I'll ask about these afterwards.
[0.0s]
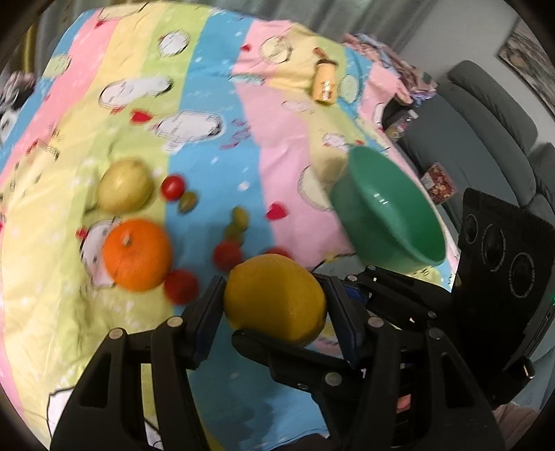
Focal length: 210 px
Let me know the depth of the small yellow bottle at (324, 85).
19.5 in
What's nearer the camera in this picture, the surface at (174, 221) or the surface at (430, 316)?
The surface at (430, 316)
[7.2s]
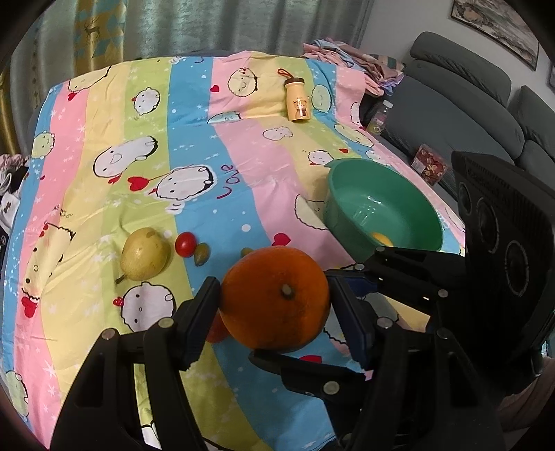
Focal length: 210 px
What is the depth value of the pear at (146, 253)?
7.9 in
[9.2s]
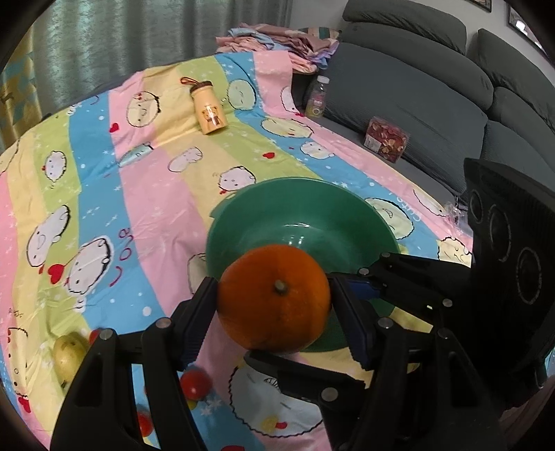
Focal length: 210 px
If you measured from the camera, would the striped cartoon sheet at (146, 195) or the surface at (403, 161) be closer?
The striped cartoon sheet at (146, 195)
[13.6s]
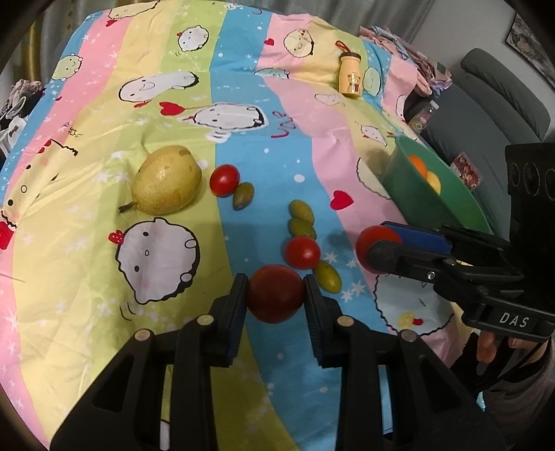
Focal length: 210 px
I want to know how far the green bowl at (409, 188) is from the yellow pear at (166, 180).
9.4 in
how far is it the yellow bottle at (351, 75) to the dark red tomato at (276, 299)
24.1 in
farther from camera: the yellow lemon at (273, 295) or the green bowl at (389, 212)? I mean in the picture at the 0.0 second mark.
The green bowl
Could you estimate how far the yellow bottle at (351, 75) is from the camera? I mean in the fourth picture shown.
17.9 in
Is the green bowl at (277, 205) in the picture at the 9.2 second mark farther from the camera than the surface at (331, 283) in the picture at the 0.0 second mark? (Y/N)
Y
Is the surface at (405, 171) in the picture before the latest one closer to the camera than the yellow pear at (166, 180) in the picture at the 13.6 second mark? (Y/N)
N
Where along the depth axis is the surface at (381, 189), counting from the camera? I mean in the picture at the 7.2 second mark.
14.5 in
